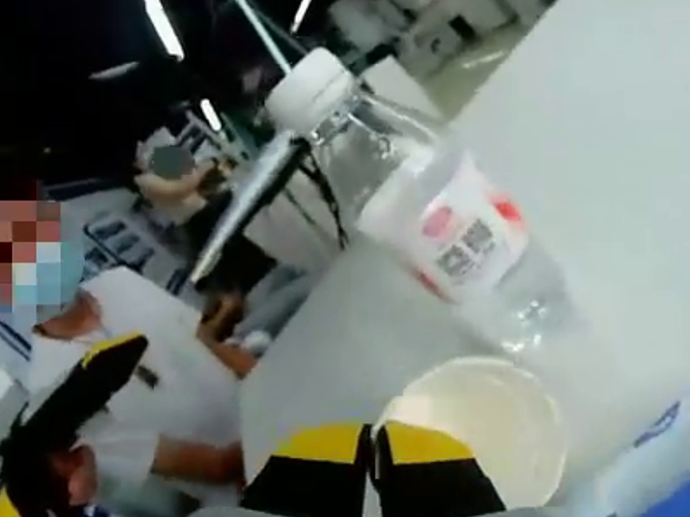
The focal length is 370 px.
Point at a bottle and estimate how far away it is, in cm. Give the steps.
Position in the image: (410, 191)
Edge pixels: (382, 245), (464, 151)
Size in the image = √((464 − 382)² + (245 − 151)²) = 125 px
Physical size ≈ 4.7 cm
Distance from the camera = focal length × physical size / size in the image = 370 × 4.7 / 125 = 13.9 cm
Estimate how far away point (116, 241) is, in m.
3.078
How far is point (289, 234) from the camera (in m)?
1.647
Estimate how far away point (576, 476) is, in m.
0.114
